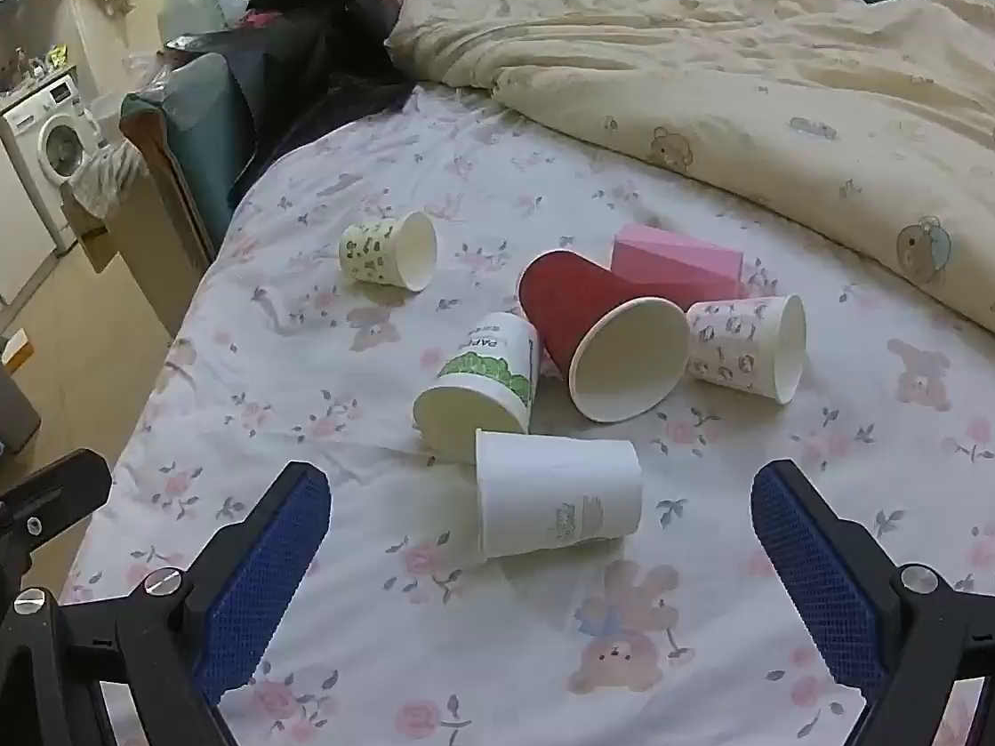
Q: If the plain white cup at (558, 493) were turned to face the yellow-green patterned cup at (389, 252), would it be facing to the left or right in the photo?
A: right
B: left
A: B
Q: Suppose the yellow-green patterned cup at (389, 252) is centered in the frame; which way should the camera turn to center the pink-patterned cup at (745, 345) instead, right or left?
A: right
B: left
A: A
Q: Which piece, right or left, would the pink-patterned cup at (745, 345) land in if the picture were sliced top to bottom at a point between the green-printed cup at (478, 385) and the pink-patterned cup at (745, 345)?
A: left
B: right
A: B
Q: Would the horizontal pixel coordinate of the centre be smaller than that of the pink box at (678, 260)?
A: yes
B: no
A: A
